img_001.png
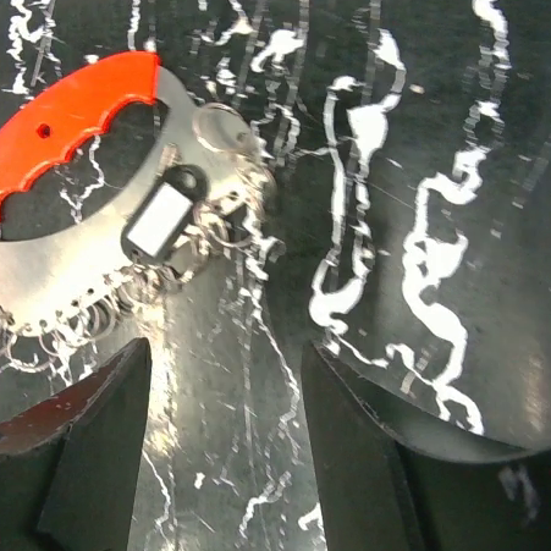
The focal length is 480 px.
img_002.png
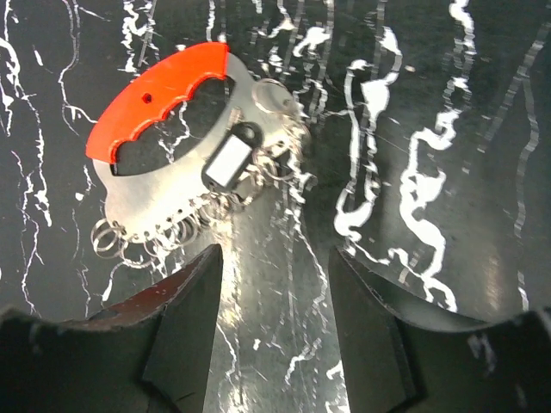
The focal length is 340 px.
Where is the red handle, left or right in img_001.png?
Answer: left
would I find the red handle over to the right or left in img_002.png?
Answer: left
